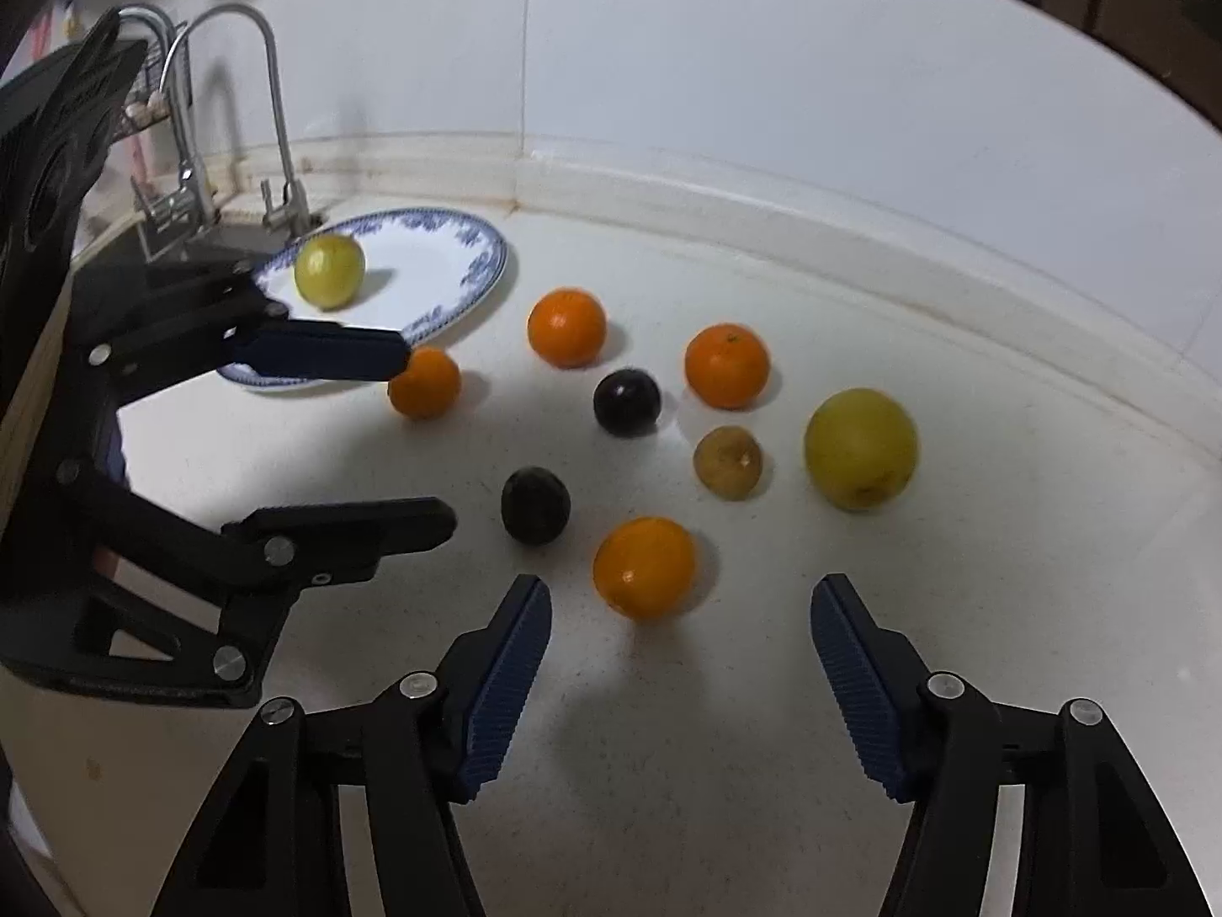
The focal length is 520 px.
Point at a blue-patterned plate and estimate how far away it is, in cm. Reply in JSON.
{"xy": [432, 264], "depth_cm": 31.4}
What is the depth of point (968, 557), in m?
0.21
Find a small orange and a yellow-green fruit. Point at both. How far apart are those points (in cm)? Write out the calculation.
Small orange: pixel (647, 557), depth ≈ 16.1 cm
Yellow-green fruit: pixel (863, 446), depth ≈ 19.1 cm
Offset in the image plane ≈ 8.7 cm
Depth offset = 19.1 - 16.1 = 3.0 cm
Straight-line distance = √(offset in the image plane² + depth offset²) = √(8.7² + 3.0²) = 9.2 cm
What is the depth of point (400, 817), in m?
0.04
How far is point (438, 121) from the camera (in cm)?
37.0
